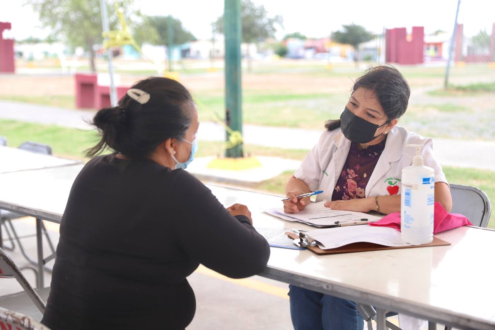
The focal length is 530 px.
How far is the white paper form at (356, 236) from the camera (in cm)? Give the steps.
Edge pixels: (310, 238), (401, 235)
True size ≈ 29.1 cm
Size in the image = √((401 − 310)² + (238 − 235)²) = 91 px
Depth = focal length × true size / size in the image = 530 × 29.1 / 91 = 169.5 cm
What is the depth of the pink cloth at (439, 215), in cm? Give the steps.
Edge pixels: (368, 223), (472, 225)
True size ≈ 35.4 cm
Size in the image = √((472 − 368)² + (225 − 223)²) = 104 px
Depth = focal length × true size / size in the image = 530 × 35.4 / 104 = 180.4 cm
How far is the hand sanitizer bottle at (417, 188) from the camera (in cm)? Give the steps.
Edge pixels: (419, 144), (417, 244)
True size ≈ 29.5 cm
Size in the image = √((419 − 417)² + (244 − 144)²) = 100 px
Depth = focal length × true size / size in the image = 530 × 29.5 / 100 = 156.3 cm
